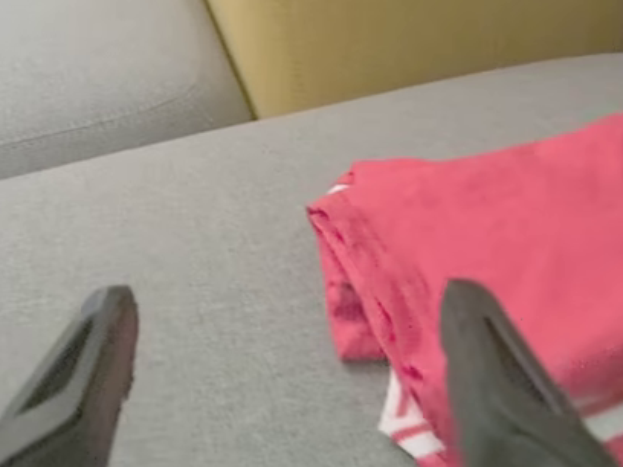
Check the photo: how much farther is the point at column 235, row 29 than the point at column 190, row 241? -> about 12.9 inches
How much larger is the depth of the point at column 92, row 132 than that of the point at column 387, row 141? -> about 7.6 inches
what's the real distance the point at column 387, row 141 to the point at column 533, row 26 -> about 9.6 inches
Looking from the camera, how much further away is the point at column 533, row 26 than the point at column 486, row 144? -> about 7.8 inches
